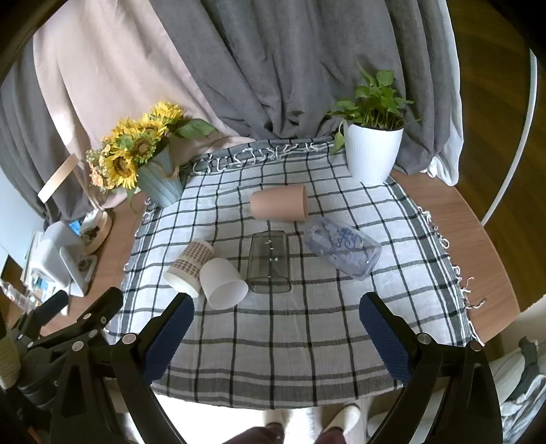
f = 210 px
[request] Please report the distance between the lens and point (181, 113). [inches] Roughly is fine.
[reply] 17 in.
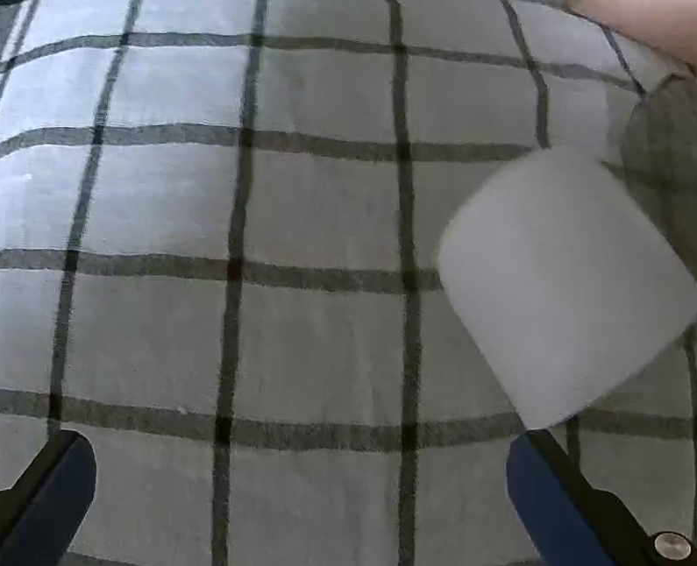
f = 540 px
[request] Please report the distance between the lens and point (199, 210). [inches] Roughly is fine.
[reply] 7 in.
